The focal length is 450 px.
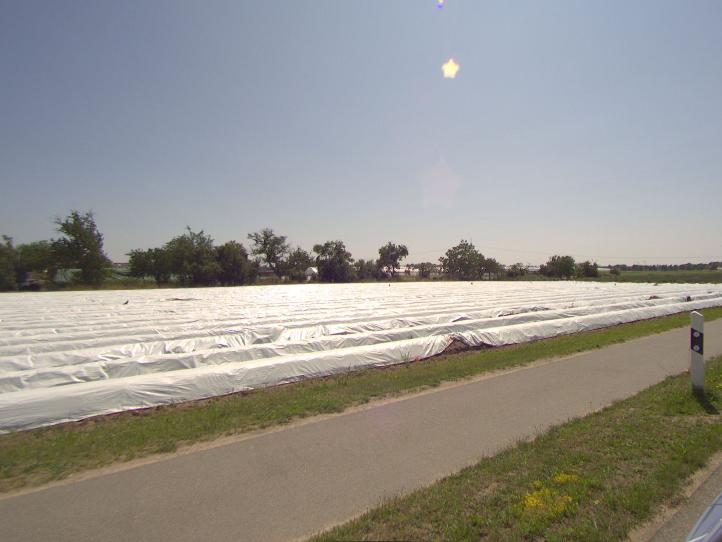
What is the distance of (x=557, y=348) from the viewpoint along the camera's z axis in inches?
414

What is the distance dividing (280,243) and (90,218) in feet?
90.7

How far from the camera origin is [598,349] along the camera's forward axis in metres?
10.6

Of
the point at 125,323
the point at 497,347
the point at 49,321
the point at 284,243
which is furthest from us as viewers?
the point at 284,243

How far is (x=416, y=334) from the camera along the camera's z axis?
44.4 ft

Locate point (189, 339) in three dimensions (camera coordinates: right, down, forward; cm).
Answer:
(-457, 176, 1222)

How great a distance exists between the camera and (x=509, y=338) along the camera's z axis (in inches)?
518

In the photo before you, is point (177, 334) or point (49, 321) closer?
point (177, 334)

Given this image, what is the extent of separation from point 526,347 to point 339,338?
490 cm

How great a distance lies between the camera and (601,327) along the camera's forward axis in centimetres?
1658

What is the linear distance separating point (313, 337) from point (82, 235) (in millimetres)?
54569

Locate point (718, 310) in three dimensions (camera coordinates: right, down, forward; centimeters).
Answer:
(1682, 180, 2042)

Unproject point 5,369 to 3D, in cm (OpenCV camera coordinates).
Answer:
(-747, 199, 976)

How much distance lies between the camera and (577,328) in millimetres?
15545

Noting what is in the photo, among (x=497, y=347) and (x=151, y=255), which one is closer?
(x=497, y=347)

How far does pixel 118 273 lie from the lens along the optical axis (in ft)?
217

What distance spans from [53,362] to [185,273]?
54.0m

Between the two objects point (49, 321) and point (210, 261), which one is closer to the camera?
point (49, 321)

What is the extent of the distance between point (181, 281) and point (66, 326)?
50.1 m

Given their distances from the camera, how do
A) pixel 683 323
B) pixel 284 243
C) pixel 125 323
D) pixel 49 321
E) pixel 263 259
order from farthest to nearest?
pixel 263 259
pixel 284 243
pixel 49 321
pixel 125 323
pixel 683 323

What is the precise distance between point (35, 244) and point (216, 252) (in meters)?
21.4

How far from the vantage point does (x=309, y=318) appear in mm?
18753

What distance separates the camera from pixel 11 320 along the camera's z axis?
19490 mm
